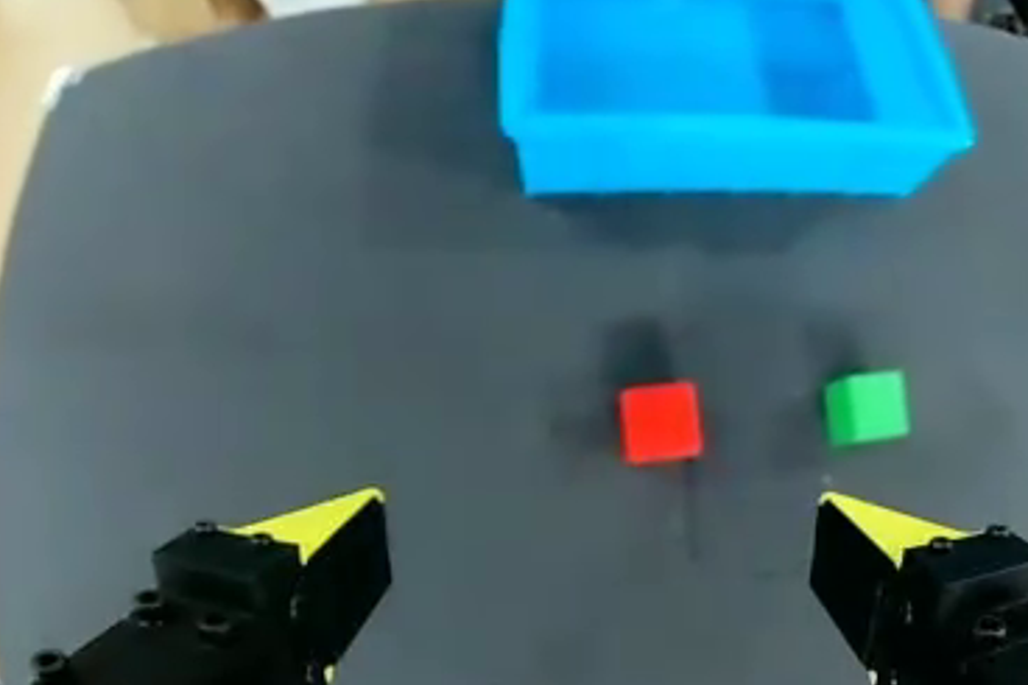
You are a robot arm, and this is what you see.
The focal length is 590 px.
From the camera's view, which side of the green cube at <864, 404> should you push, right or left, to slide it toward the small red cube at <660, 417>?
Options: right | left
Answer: right
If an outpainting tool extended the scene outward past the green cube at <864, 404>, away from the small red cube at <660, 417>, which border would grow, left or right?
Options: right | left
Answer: right
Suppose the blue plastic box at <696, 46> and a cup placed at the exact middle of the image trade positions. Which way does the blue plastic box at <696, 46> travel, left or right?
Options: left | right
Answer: left
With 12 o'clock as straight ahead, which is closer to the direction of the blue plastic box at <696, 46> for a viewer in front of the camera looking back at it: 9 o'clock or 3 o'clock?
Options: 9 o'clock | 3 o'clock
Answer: 9 o'clock
